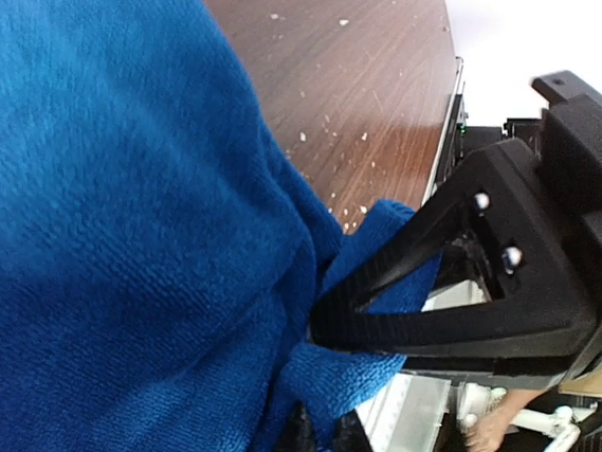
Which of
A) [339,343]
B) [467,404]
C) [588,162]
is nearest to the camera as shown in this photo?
[588,162]

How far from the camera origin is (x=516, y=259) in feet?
0.252

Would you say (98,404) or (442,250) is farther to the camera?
(442,250)

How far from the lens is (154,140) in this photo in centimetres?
7.3

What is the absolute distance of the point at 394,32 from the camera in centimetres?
22.9

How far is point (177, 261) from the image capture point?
78 millimetres

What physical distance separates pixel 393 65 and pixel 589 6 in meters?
0.431

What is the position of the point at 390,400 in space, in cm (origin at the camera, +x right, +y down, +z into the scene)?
(7.6, 15.0, 27.4)

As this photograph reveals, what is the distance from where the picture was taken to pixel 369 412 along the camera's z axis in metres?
0.234

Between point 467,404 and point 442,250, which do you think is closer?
point 442,250

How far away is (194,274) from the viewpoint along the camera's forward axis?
0.081 meters

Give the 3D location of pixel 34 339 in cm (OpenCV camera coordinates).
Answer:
(-5.1, 2.1, 5.2)

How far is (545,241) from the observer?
0.071m

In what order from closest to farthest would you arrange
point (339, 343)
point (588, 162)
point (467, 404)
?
point (588, 162) < point (339, 343) < point (467, 404)

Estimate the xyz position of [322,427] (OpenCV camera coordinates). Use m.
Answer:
(0.005, 0.050, 0.079)

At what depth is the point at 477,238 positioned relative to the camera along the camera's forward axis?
0.101m

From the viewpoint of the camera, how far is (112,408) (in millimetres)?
65

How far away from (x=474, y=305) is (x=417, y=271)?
0.031 metres

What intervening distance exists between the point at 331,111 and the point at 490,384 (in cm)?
13.2

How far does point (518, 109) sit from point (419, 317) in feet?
2.028

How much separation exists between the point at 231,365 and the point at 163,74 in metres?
0.074

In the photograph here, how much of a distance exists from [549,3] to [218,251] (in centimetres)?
58.9
